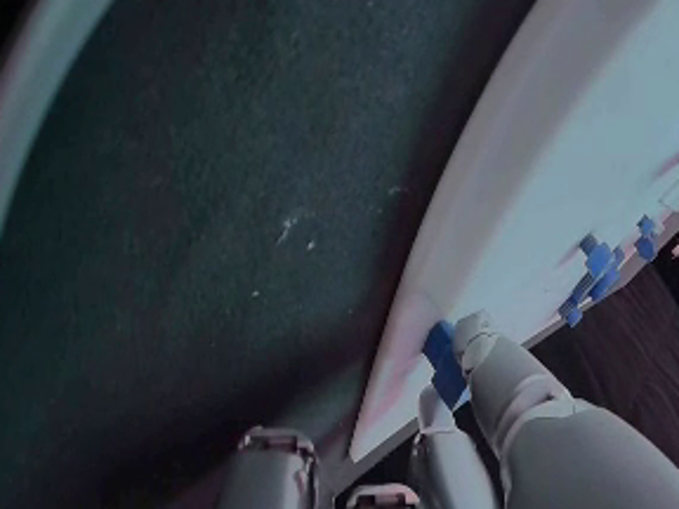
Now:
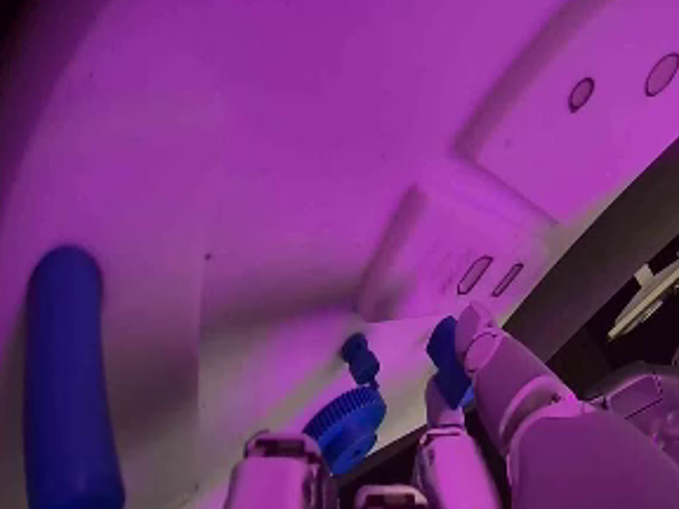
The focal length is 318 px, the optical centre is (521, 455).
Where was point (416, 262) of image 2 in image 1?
out of view
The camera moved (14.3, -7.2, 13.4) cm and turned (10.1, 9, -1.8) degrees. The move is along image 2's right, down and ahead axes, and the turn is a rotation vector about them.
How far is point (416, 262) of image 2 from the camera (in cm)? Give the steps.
Same point in image 1: out of view, so can't triangulate
Depth by eye ≈ 11.0 cm
